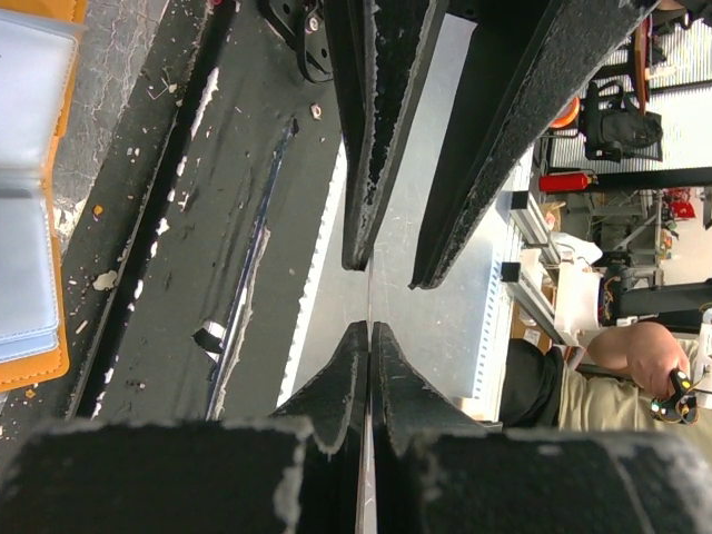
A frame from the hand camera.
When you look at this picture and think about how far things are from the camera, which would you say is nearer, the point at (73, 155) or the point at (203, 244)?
The point at (73, 155).
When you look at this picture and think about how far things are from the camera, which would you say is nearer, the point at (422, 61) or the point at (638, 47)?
The point at (422, 61).
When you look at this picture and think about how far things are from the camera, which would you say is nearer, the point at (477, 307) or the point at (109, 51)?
The point at (109, 51).
